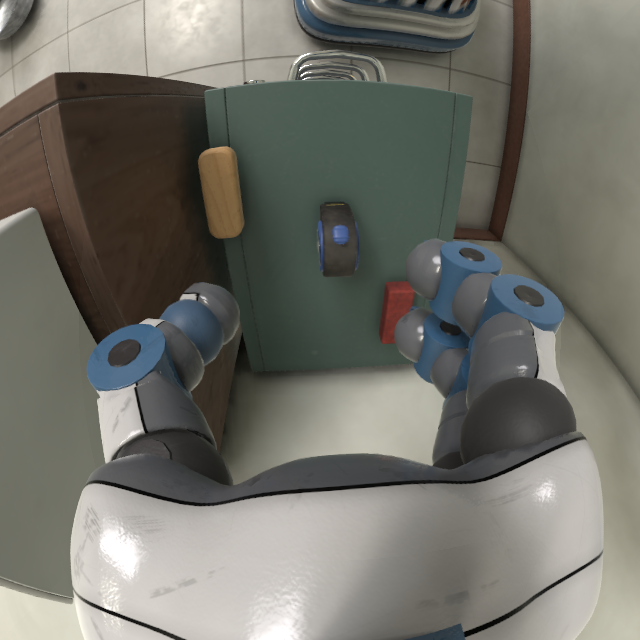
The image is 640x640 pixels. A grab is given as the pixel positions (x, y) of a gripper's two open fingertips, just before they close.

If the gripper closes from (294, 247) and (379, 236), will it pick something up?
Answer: Yes

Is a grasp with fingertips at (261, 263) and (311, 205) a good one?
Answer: No

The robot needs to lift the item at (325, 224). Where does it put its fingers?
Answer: [[307, 241], [366, 240]]

